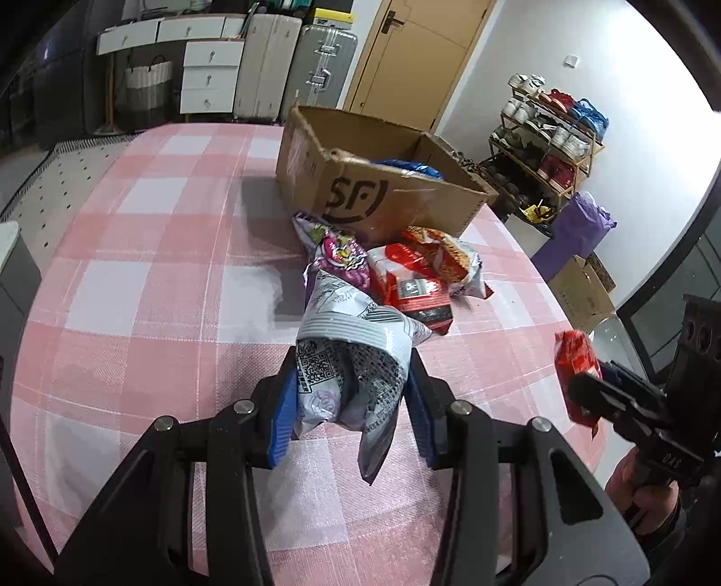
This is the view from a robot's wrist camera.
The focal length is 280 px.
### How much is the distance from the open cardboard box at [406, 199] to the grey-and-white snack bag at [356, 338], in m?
0.254

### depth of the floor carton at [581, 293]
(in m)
1.265

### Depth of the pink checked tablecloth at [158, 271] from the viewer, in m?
0.259

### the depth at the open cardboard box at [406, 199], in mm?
326

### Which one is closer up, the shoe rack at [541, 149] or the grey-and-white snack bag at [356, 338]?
grey-and-white snack bag

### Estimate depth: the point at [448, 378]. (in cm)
29.2

